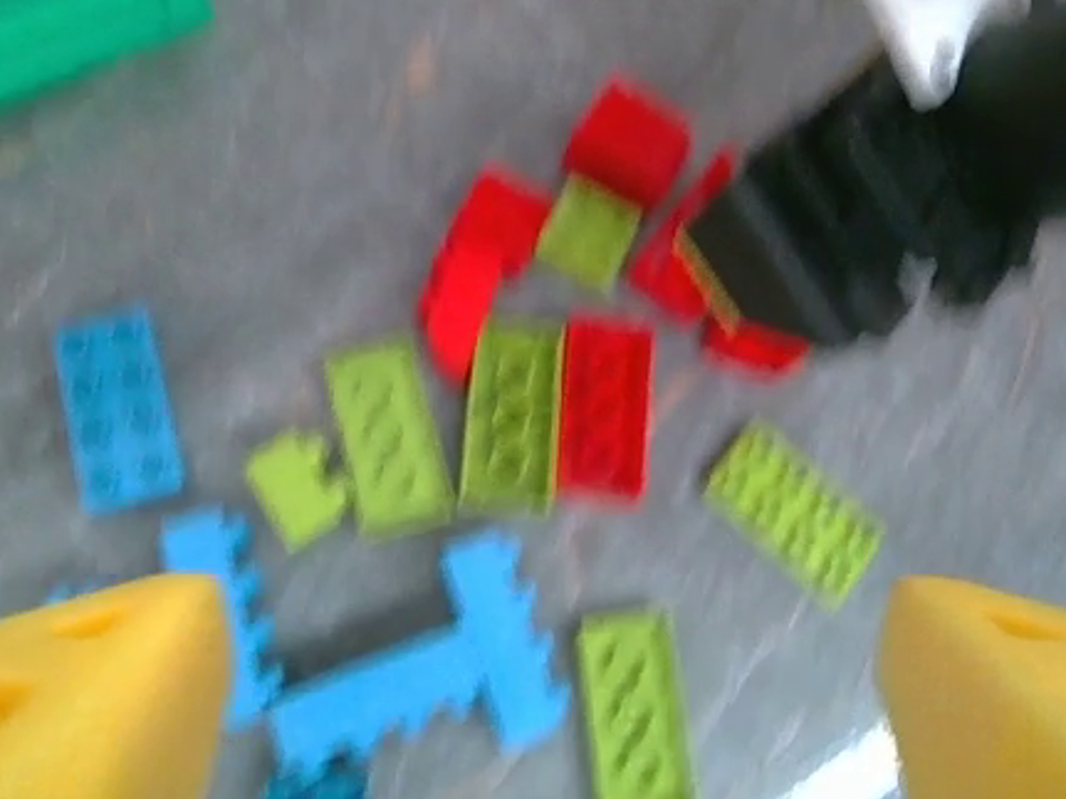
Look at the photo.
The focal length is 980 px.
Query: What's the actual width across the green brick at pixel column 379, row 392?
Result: 3.3cm
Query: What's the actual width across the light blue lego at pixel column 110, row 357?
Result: 3.3cm
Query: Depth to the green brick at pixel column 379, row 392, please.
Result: 35.1cm
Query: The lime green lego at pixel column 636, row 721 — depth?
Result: 32.7cm
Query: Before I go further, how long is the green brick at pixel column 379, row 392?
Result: 6.7cm
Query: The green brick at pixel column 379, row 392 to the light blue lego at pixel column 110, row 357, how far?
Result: 9.2cm
